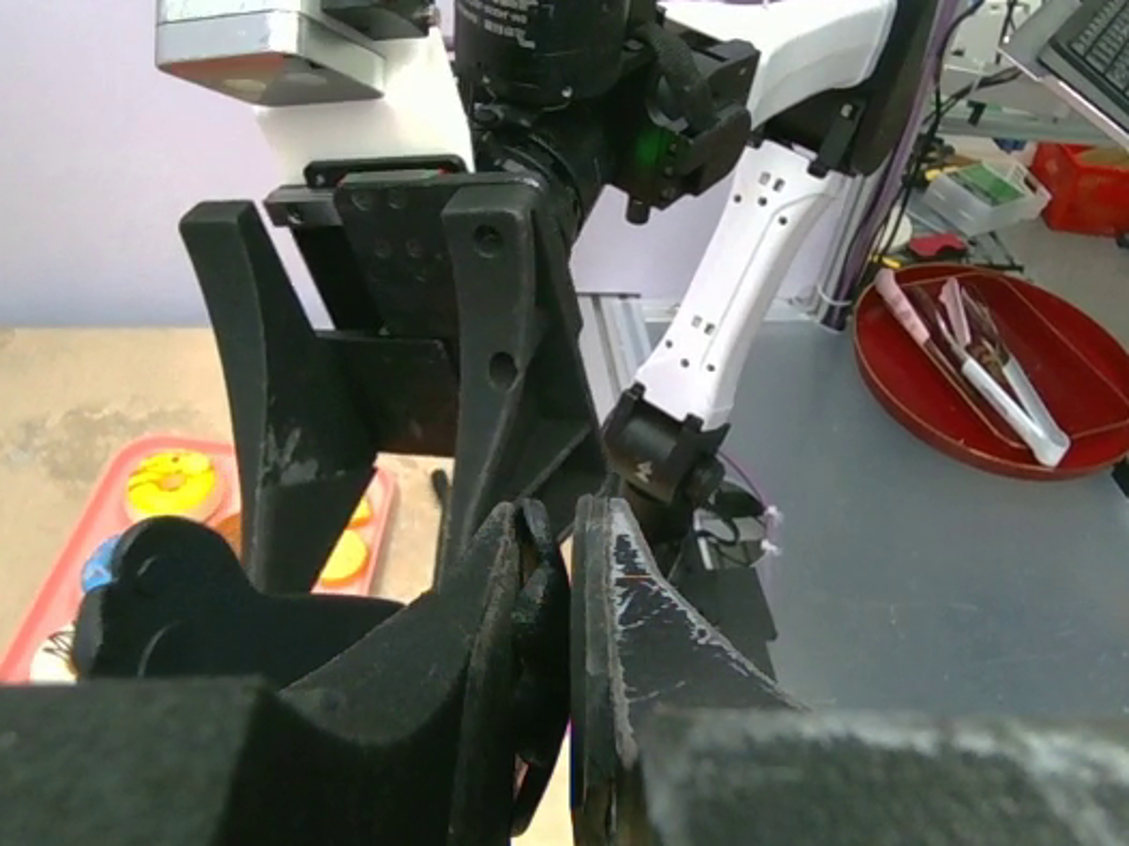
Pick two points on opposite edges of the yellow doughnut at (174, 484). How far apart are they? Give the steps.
True span ≈ 6.8 cm
Edges: (127, 485), (220, 485)
Span in pixels = 220 - 127 = 93 px
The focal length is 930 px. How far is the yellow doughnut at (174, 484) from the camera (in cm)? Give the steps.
Depth = focal length × true span / span in pixels = 930 × 6.8 / 93 = 68.0 cm
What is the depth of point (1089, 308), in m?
2.51
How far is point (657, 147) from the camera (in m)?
0.35
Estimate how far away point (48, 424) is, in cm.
75.2
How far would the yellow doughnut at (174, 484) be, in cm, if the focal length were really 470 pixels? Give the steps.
Depth = focal length × true span / span in pixels = 470 × 6.8 / 93 = 34.4 cm
